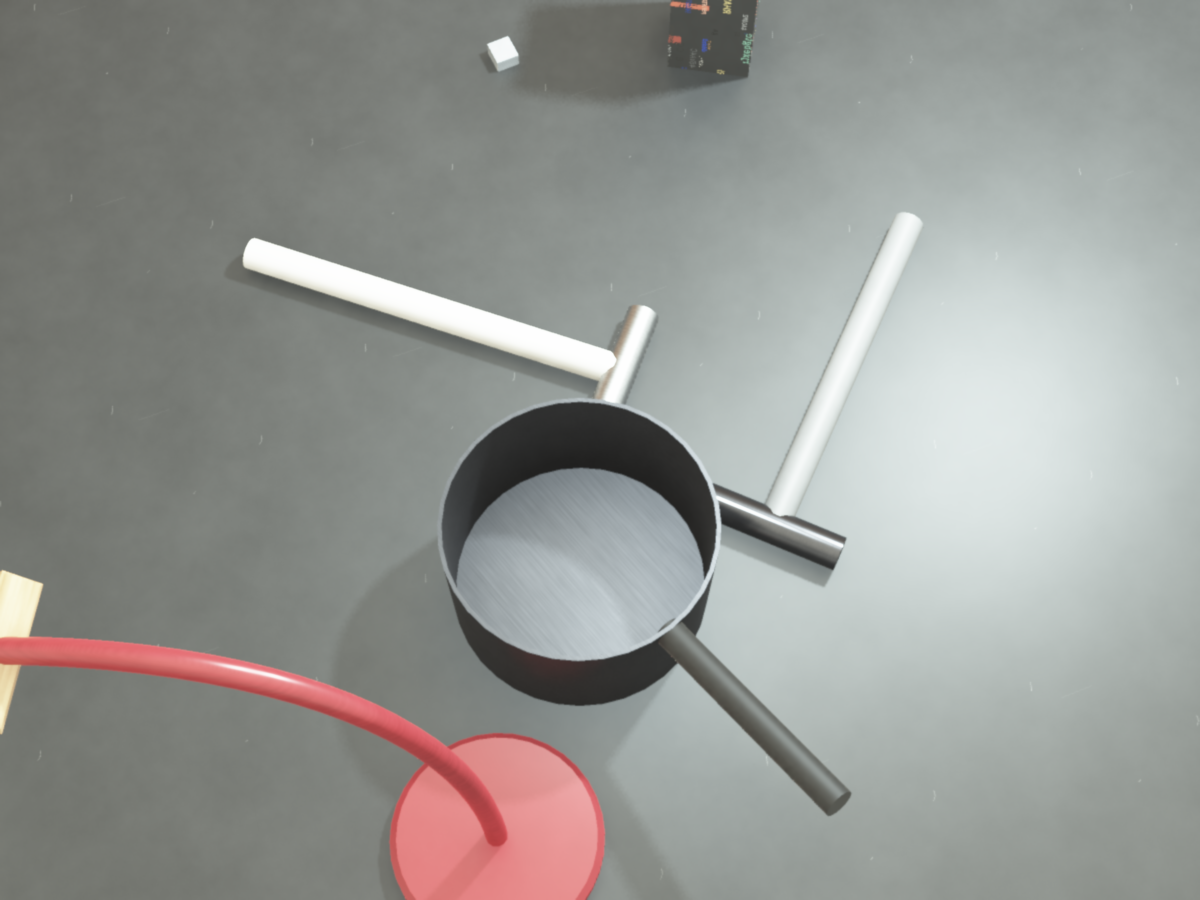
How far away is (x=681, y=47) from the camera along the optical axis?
1577 millimetres

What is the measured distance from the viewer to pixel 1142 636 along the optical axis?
1387mm

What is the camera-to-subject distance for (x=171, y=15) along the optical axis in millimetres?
1628

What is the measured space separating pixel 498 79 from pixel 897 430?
466mm

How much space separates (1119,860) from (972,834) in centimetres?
10.5

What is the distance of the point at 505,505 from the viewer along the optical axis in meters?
1.427

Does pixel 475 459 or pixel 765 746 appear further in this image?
pixel 475 459

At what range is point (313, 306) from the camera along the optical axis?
4.938 feet

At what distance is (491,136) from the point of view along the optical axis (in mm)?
1575

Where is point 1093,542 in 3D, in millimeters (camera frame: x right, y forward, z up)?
(379, 1419, -71)

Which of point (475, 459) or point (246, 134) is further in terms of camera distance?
point (246, 134)

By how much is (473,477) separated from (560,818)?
255mm

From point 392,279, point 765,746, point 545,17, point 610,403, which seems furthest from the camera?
point 545,17

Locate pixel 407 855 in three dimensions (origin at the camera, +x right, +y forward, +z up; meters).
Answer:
(-0.135, 1.300, -0.285)

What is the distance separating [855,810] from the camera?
133.2cm

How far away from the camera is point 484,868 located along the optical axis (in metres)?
1.296

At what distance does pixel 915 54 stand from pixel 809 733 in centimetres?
62.2
